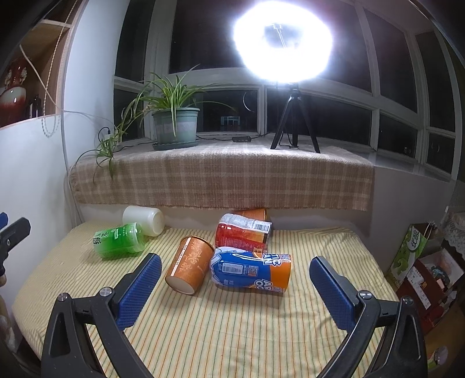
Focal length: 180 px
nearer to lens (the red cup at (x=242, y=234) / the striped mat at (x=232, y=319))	striped mat
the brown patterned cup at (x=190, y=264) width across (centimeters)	5.9
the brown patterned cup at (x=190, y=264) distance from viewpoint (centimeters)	26.0
